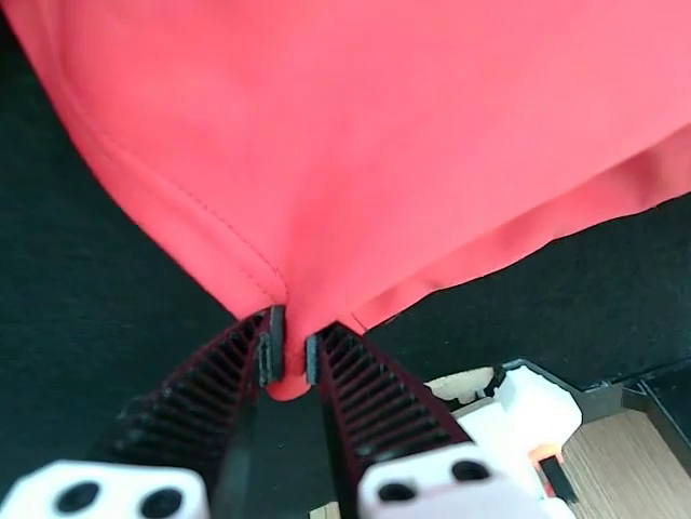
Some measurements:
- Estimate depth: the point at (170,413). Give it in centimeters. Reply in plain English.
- Somewhere near 8.8 centimetres.
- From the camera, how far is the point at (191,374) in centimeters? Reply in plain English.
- Depth: 9.8 centimetres.
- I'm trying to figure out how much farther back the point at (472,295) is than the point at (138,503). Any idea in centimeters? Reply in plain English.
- Around 16.4 centimetres, I think.
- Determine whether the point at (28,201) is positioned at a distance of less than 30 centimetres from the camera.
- Yes.
